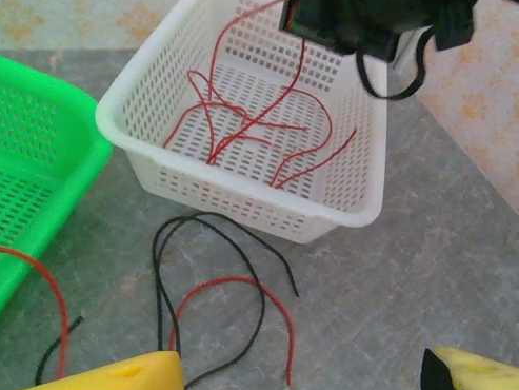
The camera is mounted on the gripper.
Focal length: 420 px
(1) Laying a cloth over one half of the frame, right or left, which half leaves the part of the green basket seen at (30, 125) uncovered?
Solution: right
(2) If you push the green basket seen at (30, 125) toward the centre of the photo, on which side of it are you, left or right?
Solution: left
